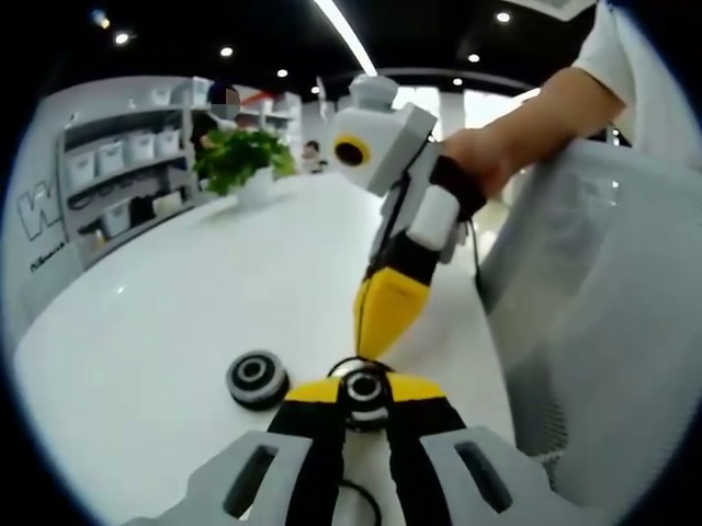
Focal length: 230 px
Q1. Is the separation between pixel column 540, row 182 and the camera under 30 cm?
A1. Yep

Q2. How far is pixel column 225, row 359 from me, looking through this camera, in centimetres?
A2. About 15.9 cm

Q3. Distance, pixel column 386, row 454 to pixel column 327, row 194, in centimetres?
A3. About 77.8 cm

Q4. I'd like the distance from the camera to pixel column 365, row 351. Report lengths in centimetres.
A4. About 11.7 cm

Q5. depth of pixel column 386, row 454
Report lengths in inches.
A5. About 3.8 in

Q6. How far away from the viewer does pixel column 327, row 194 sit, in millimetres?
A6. About 776 mm

